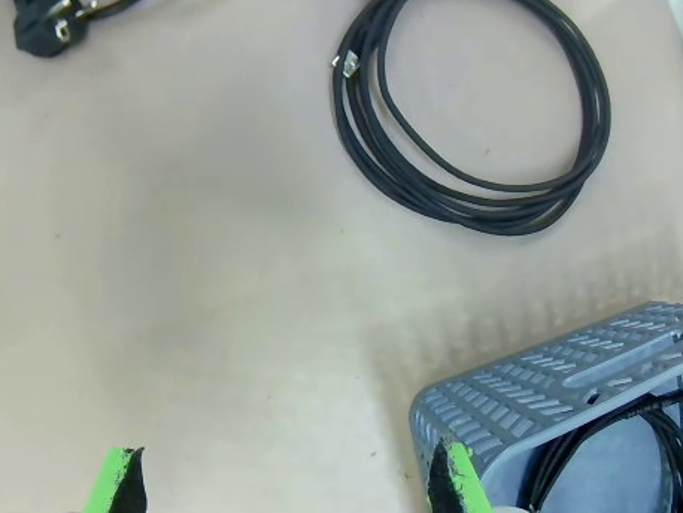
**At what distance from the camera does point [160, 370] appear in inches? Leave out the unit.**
11.1

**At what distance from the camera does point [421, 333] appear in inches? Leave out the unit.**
12.0

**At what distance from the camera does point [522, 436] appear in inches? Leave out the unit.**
7.3

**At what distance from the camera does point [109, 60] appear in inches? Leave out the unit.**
10.8

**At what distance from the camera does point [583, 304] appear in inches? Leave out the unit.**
12.6

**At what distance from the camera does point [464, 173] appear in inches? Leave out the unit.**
11.8

